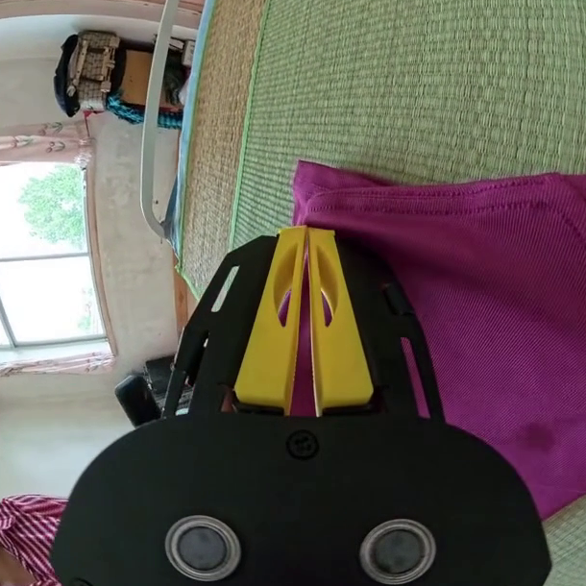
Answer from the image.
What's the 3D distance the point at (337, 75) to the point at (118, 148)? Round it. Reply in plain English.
Roughly 279 centimeters.

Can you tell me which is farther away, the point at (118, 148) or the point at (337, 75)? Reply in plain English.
The point at (118, 148), it's more distant.

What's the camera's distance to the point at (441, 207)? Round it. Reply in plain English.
I'd estimate 12 centimeters.

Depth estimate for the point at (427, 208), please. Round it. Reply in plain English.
Close to 13 centimeters.

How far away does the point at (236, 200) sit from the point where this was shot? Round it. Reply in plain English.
It's roughly 36 centimeters from the lens.

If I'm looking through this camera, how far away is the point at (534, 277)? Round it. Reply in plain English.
About 9 centimeters from the camera.

